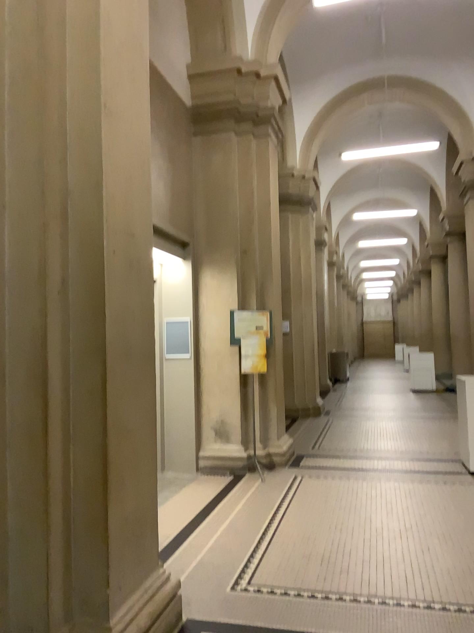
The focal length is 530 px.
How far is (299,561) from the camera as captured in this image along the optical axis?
3.46 metres

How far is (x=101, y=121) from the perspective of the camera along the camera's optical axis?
2406 millimetres

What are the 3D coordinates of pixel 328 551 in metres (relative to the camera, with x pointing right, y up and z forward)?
(0.62, -1.62, 3.60)

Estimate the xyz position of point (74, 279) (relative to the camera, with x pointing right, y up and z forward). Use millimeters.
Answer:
(-730, 157, 2348)

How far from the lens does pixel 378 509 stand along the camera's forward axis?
4398mm

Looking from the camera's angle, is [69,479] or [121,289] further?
[121,289]

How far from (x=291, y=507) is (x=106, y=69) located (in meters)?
3.64

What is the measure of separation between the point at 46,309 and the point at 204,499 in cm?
312

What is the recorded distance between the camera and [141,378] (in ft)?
8.59

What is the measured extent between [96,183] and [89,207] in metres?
0.12

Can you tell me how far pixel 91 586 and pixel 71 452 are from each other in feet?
1.91

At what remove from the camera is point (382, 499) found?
15.2ft

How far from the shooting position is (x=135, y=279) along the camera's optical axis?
265 centimetres

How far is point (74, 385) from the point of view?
7.66 feet

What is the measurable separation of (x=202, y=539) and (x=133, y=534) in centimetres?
151

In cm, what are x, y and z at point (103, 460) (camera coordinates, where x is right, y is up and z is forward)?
(-59, -64, 232)

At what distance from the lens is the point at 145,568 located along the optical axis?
2568 mm

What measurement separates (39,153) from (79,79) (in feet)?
1.41

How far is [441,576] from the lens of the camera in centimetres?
318
